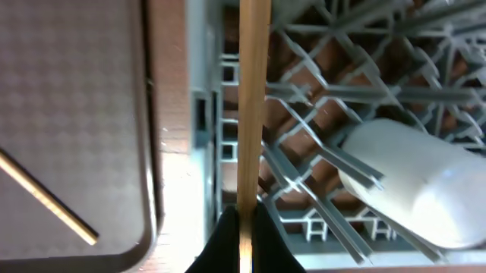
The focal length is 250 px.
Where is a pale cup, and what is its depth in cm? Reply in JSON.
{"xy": [410, 182], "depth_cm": 14.5}
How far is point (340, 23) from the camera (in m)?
0.202
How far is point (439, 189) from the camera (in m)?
0.136
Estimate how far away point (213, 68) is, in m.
0.163
